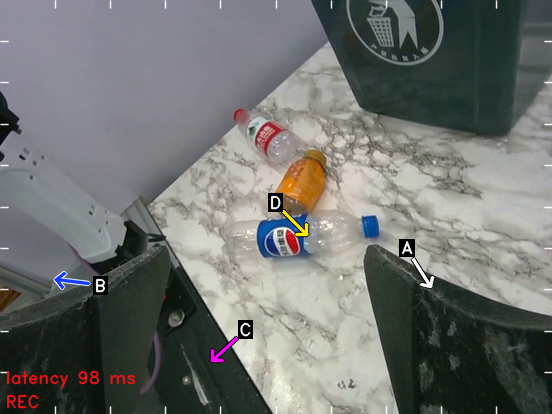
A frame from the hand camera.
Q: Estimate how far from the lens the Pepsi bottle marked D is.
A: 46.7 centimeters
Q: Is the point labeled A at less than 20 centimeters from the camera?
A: Yes
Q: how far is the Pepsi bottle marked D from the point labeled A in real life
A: 37.4 centimeters
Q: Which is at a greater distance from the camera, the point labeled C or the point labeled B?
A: The point labeled B
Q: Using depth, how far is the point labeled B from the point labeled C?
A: 51.5 centimeters
